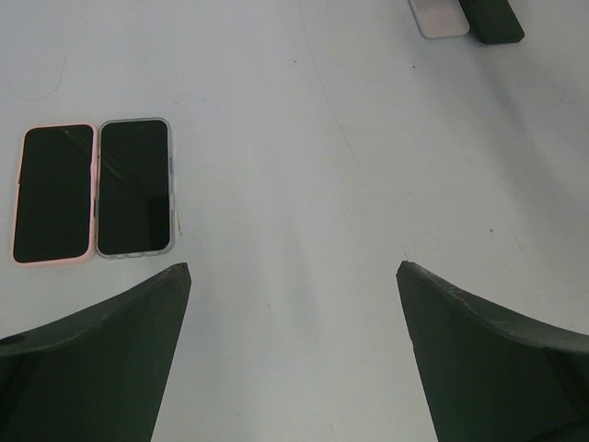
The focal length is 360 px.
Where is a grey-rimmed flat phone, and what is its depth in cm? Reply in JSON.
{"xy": [134, 187], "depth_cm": 36.6}
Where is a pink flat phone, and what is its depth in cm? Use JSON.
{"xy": [54, 193], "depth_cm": 35.6}
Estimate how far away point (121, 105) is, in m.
0.401
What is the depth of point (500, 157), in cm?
42.3
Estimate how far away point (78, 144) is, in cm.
37.3
